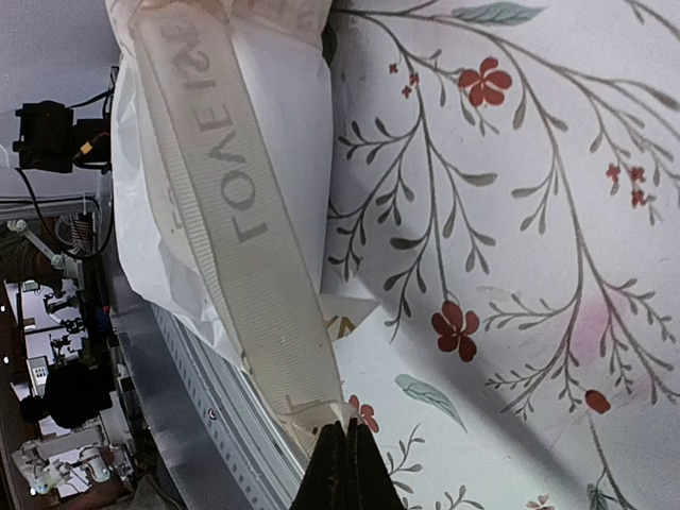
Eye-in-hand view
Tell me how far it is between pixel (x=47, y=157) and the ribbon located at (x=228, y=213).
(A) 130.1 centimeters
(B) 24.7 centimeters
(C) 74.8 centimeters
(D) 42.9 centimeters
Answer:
(D)
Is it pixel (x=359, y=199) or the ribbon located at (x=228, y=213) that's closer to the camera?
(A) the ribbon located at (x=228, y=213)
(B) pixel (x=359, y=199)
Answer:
(A)
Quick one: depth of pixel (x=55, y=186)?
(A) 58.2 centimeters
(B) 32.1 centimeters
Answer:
(A)
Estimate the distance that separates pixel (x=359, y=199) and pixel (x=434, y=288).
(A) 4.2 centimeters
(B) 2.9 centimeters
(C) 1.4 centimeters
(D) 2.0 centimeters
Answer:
(A)
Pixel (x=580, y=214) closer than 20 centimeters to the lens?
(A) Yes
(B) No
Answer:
(A)
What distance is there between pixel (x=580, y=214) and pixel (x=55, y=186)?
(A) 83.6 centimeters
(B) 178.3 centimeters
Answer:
(A)
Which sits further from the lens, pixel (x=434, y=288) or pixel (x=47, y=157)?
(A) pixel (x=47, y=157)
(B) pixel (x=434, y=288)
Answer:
(A)
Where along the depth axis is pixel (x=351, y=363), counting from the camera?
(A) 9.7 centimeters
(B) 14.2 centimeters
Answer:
(B)
